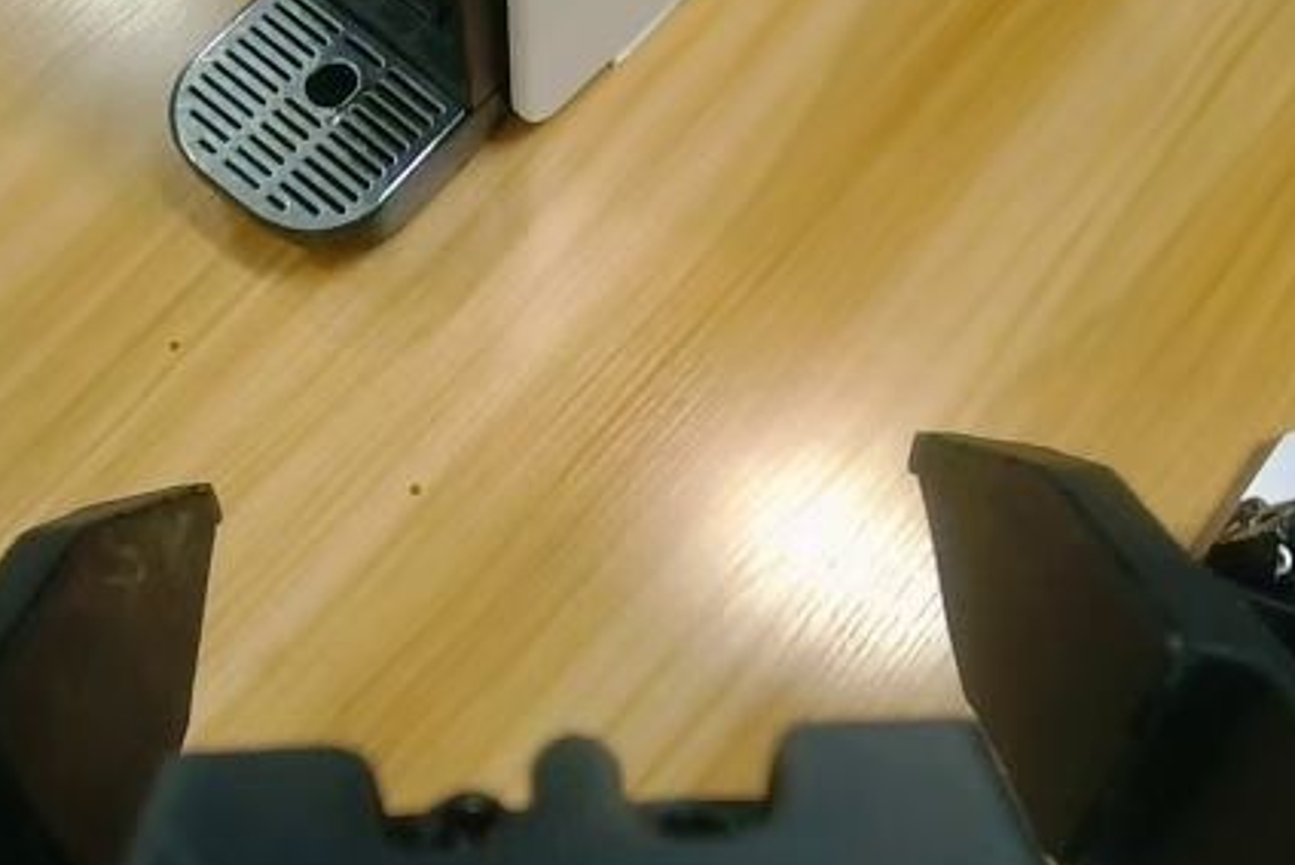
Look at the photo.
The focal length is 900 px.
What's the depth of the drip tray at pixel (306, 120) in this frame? 305 millimeters.
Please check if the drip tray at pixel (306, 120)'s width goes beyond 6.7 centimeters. Yes.
